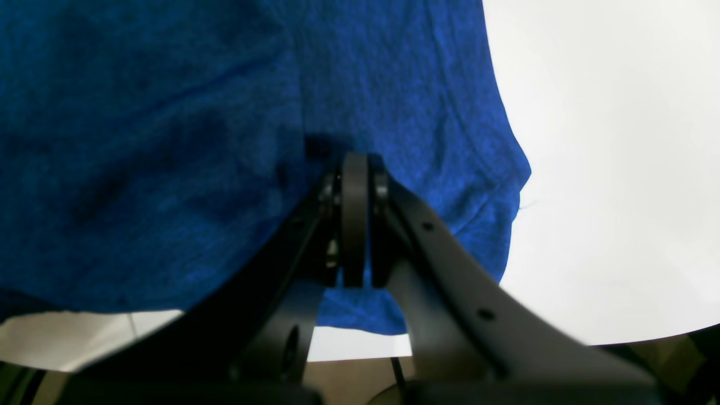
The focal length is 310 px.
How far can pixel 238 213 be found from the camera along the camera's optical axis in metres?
0.14

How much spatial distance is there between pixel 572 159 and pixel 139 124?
0.634 ft

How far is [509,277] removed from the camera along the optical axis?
178mm

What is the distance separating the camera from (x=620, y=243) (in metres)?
0.18

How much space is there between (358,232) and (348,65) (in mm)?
70

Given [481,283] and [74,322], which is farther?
[74,322]

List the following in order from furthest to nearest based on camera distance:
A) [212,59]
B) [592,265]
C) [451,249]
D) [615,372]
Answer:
[592,265], [212,59], [451,249], [615,372]

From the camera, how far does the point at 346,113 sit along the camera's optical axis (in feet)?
0.42

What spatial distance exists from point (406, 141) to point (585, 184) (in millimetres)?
102

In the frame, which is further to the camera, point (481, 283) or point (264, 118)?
point (264, 118)

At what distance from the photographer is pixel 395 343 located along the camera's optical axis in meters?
0.18

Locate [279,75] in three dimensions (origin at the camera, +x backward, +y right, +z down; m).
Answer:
(-0.118, -0.031, -0.049)

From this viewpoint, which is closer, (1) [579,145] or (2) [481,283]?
(2) [481,283]

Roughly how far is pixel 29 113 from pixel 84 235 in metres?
0.05

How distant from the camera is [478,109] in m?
0.14

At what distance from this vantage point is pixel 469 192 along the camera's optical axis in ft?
0.49

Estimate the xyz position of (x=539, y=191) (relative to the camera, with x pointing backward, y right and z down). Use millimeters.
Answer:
(-158, 92, -6)

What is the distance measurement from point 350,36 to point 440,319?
0.10 m

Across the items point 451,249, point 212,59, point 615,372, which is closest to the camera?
point 615,372

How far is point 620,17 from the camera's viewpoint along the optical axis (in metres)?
0.13

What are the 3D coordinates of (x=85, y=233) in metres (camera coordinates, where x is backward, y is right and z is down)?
(-0.130, -0.118, 0.013)

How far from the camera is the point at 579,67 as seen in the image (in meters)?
0.14

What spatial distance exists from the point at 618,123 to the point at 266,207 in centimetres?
17.2
